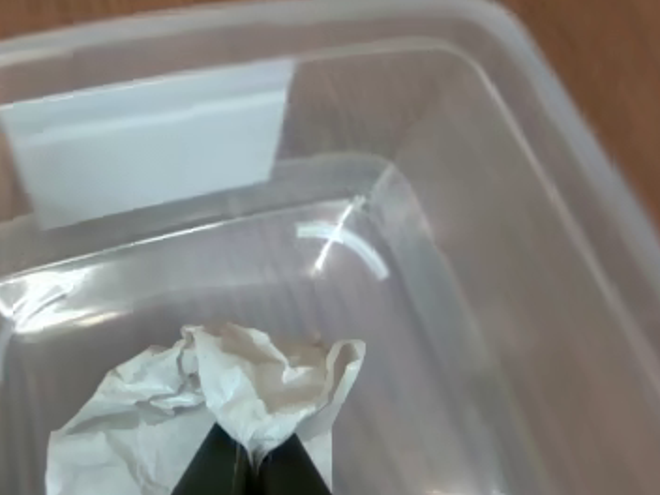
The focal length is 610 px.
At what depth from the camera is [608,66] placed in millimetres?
335

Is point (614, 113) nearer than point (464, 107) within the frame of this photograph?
No

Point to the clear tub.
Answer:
(554, 175)

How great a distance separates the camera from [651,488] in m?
0.173

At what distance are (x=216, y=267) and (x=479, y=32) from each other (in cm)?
12.2

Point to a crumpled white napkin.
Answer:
(188, 398)

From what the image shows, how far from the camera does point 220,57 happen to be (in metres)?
0.162

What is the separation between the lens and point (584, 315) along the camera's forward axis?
0.588ft

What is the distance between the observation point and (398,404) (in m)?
0.229

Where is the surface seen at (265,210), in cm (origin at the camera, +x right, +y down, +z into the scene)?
(-2.6, -1.5, 24.2)

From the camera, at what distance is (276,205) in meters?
0.242

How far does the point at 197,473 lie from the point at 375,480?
15.6 cm

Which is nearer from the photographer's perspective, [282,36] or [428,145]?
[282,36]

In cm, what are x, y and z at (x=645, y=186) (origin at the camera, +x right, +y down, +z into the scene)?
(14.9, -2.9, 30.9)

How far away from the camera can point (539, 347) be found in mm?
204

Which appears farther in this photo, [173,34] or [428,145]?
[428,145]

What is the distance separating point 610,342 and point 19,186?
6.75 inches

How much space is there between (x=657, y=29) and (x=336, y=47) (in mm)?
260

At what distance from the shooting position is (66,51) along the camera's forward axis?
5.50 inches
